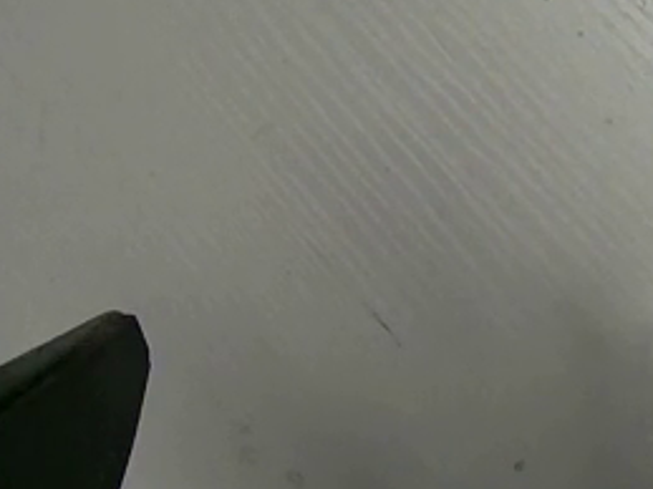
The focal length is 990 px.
<question>Does the surface at [177, 92] lie beyond 18 cm of the camera? Return a boolean.</question>
<answer>True</answer>
<question>Is the surface at [182, 482] at less than 10 cm from the camera? Return a boolean.</question>
<answer>False</answer>
<question>Could you check if the surface at [281, 86] is closer to the camera than 10 cm? Return a boolean.</question>
<answer>False</answer>
<question>Where along the depth axis is the surface at [399, 447], counting from the camera in cm? Just the number.</question>
<answer>27.1</answer>
